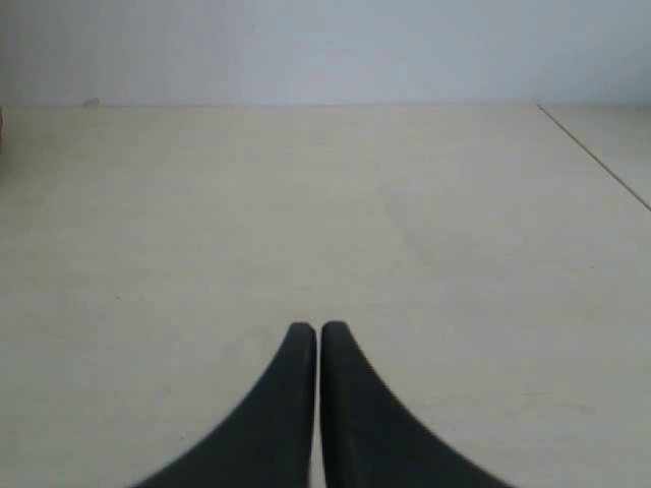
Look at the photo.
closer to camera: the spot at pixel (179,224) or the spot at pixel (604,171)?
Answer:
Pretty sure it's the spot at pixel (179,224).
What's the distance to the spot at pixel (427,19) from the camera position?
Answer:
It's about 60.5 centimeters away.
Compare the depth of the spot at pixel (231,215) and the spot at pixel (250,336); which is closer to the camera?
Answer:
The spot at pixel (250,336) is closer to the camera.
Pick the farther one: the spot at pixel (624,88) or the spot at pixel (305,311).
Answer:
Probably the spot at pixel (624,88).
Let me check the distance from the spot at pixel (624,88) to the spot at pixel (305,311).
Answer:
Just about 58.4 centimeters.
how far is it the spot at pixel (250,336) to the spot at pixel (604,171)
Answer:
About 43.1 centimeters.
